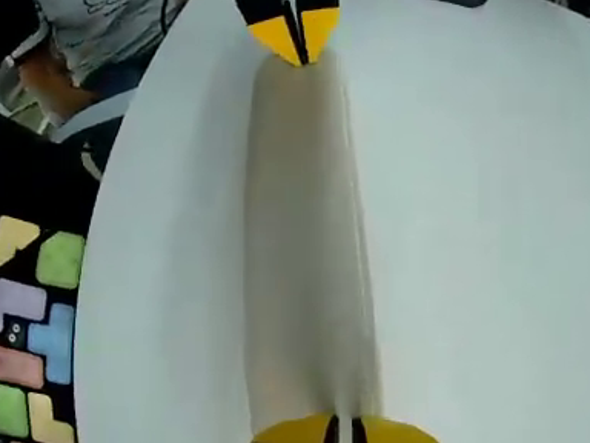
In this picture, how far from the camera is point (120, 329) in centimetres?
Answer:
15.9 centimeters
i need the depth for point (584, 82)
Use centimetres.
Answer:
20.9 centimeters
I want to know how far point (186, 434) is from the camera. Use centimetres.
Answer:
13.2 centimeters
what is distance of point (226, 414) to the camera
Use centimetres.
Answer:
13.5 centimeters
